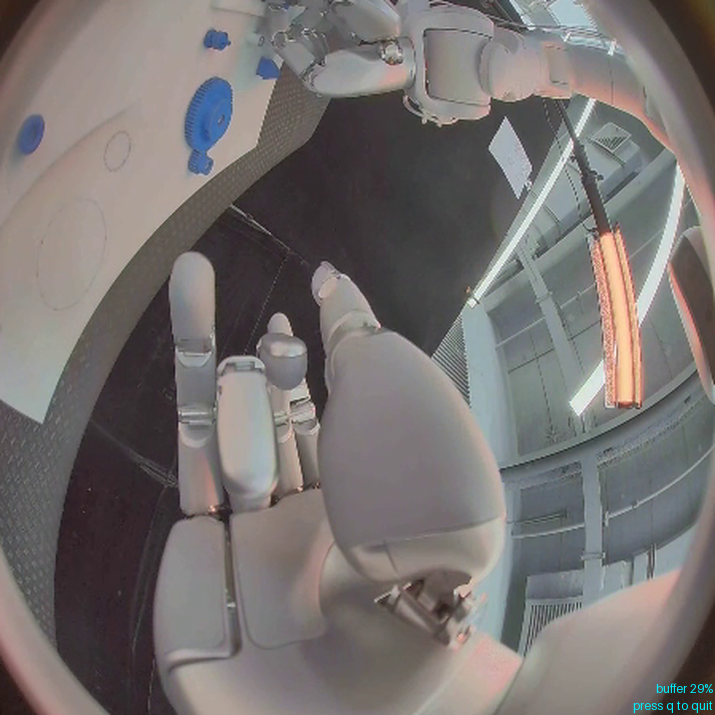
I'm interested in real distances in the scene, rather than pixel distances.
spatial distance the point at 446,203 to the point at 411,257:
11 inches.
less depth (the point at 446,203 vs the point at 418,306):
The point at 446,203.
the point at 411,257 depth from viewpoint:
39 inches.
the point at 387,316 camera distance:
44 inches.
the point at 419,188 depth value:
33 inches.
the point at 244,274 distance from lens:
28 inches.
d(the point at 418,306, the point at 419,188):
19 inches.
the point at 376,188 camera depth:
32 inches.
